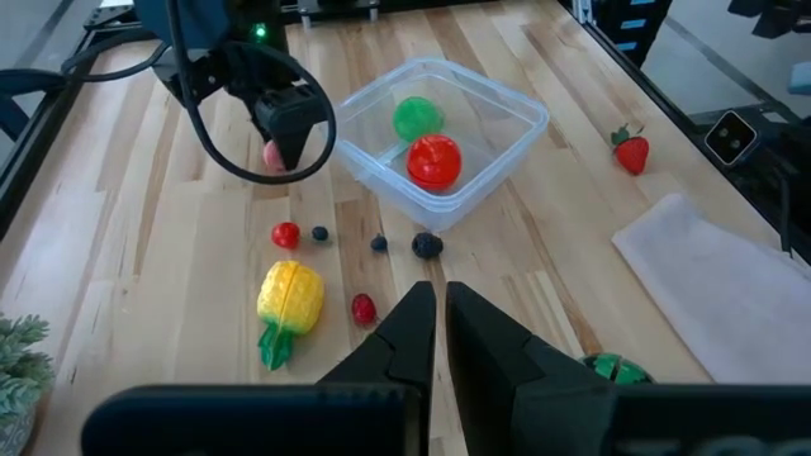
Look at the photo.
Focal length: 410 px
Suppose the camera faces due south. Is the round red toy fruit at (435, 156) on the east or west side of the strawberry at (631, 147)? Answer: east
Were the photo printed and hung upside down on a wall, which of the round red toy fruit at (435, 156) or the yellow fruit at (292, 293) would be seen nearer the floor? Answer: the round red toy fruit
If this photo were flipped left-to-right, on which side would the strawberry at (631, 147) appear, left or right? Answer: left
A mislabeled point sits on the round red toy fruit at (435, 156) although it was supposed to mark the yellow fruit at (292, 293). Is the mistake an offset to the left or right? Answer: right
Turn the image a quarter turn anticlockwise: which of the strawberry at (631, 147) or the yellow fruit at (292, 293) is then nearer the right-hand edge? Answer: the yellow fruit
